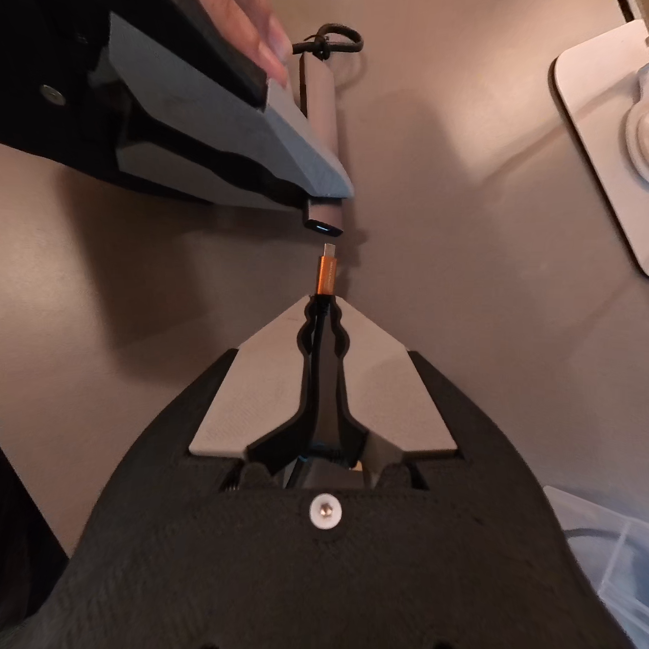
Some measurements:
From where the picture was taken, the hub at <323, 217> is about 5.2 inches away.
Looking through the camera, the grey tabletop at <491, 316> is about 8.1 inches away.
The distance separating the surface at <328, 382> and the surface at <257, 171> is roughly 4.8 inches.
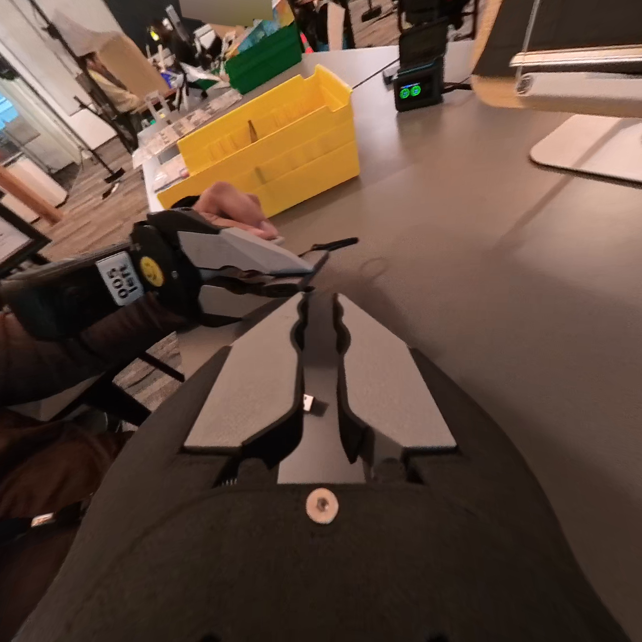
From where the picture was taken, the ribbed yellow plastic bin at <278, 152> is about 13.8 inches away.
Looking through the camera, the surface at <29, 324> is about 6.5 inches away.
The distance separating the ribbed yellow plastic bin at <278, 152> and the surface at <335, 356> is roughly 11.1 inches.
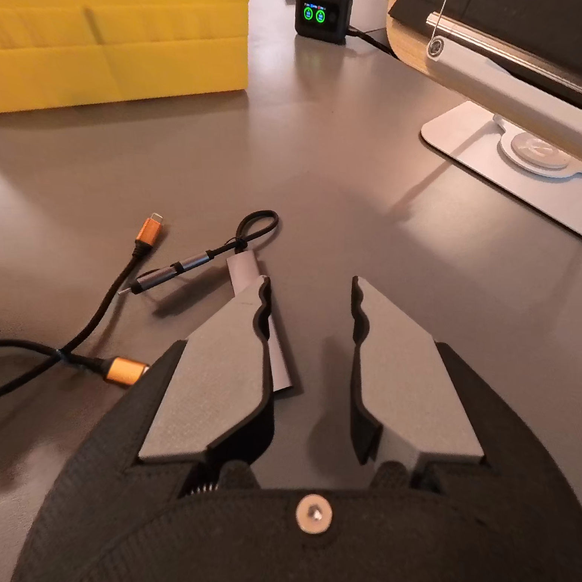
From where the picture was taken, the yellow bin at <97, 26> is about 11.3 inches away.
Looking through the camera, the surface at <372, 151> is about 12.6 inches away.
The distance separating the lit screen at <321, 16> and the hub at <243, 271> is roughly 17.5 inches.
